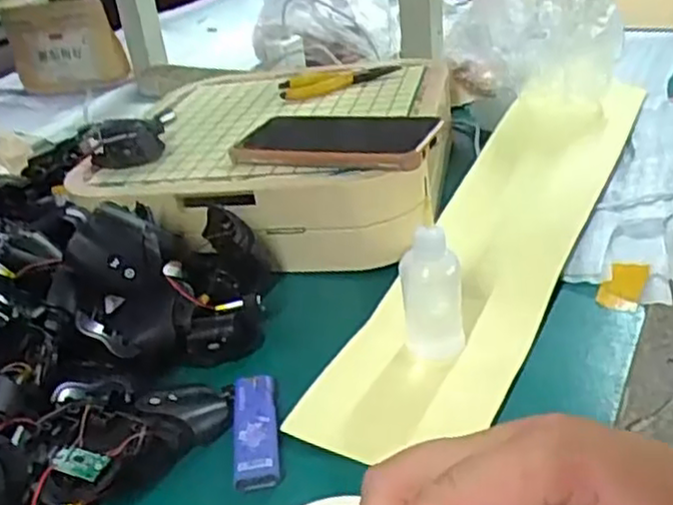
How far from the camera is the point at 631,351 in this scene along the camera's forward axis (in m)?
0.44

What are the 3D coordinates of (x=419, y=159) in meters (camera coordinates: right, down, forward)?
(0.058, -0.065, 0.501)

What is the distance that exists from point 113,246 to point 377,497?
0.973 ft

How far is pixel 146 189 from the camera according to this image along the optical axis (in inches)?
21.38

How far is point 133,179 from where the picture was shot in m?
0.56

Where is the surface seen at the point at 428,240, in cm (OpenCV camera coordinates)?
(5.3, -0.7, 41.5)

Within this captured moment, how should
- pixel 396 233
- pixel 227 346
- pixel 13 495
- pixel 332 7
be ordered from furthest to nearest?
pixel 332 7
pixel 396 233
pixel 227 346
pixel 13 495

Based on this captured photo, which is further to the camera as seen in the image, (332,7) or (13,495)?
(332,7)

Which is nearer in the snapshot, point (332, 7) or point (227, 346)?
point (227, 346)

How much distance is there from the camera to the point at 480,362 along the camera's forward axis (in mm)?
437

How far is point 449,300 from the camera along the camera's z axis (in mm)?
435

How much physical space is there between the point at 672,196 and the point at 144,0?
0.78 meters

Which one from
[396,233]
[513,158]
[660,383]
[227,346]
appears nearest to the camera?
[227,346]

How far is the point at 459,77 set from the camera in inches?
28.08

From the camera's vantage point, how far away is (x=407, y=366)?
44.4 centimetres

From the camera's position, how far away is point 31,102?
998 mm

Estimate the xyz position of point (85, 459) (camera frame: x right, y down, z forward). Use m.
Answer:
(-0.127, 0.105, 0.365)

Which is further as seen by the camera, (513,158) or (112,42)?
(112,42)

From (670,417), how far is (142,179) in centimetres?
114.3

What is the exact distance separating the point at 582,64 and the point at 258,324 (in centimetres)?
40.7

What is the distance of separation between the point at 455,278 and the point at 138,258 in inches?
7.86

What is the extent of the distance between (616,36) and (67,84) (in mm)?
740

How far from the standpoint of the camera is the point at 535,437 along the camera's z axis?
0.20m
